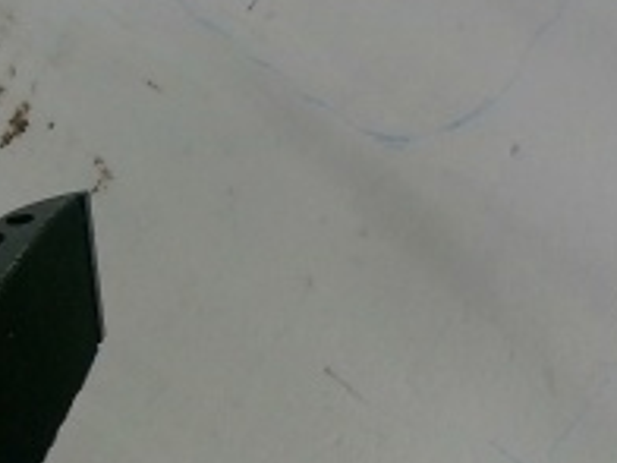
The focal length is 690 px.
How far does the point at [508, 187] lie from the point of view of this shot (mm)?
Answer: It's roughly 199 millimetres from the lens.
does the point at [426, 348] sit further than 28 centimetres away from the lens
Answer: No.
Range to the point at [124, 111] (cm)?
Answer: Looks like 21.2 centimetres.
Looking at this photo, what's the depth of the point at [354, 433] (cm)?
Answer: That's 20.9 centimetres.
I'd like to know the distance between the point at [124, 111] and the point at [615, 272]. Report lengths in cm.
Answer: Just about 15.4 centimetres.
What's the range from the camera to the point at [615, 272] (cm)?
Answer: 19.6 centimetres or so.
